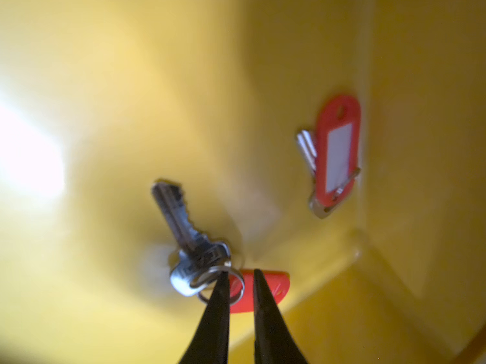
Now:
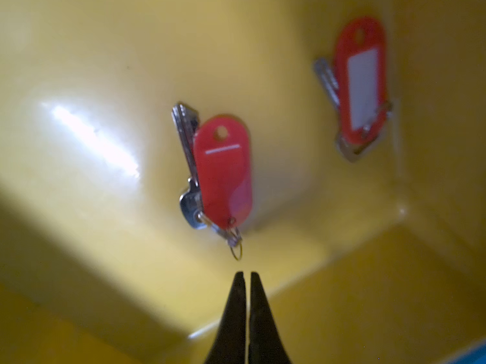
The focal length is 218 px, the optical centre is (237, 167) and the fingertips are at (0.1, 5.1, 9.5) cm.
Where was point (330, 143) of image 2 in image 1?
[304, 201]
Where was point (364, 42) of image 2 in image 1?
[343, 118]
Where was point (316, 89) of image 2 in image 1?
[296, 154]
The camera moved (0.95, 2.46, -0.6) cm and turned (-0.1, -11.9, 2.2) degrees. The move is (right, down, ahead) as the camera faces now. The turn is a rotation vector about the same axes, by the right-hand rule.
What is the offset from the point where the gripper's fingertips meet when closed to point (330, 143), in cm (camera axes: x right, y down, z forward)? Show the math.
In image 1: (304, 201)
Lens distortion: small
With the camera's turn undone = (304, 201) rotated by (0.1, 11.9, -2.2) degrees = (359, 200)
Parallax in y = 200 - 143 = 57 px
Pixels from centre = 200 - 167 = 33 px
Depth = (focal length × move down - pixels from centre × move ahead) / parallax = (218 × 2.46 - 33 × (-0.6)) / 57 = (536.28 - (-19.8)) / 57 = 556.08 / 57 = 9.8 cm
Right of the camera = (x - centre x) × depth / focal length = (330 - 237) × 9.8 / 218 = 4.2 cm
Down from the camera = (y - centre y) × depth / focal length = (143 - 167) × 9.8 / 218 = -1.1 cm
Offset = (right, down, depth) - fingertips = (4.2, -1.1, 9.8) - (0.1, 5.1, 9.5) = (4.1, -6.2, 0.3) cm
Between the fingers? no
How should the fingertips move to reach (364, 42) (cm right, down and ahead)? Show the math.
In image 1: (343, 118)
Lens distortion: small, but non-square pixels can throw off triangulation
Estimated depth ≈ 8.5 cm
Right of the camera ≈ 5.0 cm
Down from the camera ≈ -4.5 cm
Offset = (right, down, depth) - fingertips = (5.0, -4.5, 8.5) - (0.1, 5.1, 9.5) = (4.9, -9.6, -1.0) cm
Between the fingers? no
